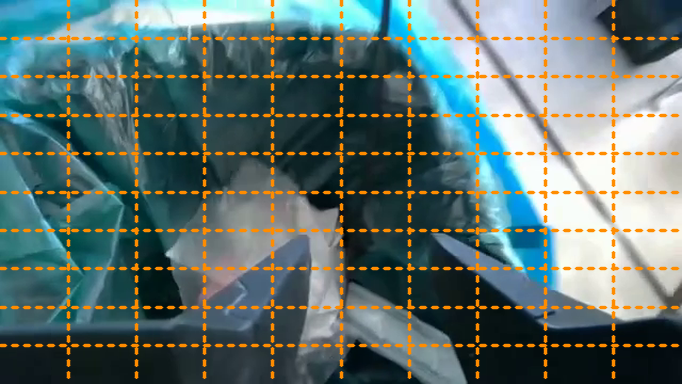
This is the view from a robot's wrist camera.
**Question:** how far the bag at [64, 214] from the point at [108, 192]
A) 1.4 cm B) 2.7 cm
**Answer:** A)

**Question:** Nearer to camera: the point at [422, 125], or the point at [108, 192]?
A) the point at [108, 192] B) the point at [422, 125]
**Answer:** A)

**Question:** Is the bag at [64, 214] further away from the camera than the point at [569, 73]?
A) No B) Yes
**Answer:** A)

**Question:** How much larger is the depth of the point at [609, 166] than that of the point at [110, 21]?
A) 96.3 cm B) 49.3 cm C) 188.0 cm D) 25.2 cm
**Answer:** C)

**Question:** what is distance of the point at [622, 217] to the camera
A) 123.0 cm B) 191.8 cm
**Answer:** B)

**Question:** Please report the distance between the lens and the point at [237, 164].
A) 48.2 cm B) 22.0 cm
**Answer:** B)

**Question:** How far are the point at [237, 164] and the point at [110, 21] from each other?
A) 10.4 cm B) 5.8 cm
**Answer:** A)

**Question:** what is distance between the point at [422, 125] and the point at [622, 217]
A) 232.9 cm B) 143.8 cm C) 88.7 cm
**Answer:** A)

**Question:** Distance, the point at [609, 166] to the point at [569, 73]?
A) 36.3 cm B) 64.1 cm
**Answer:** B)

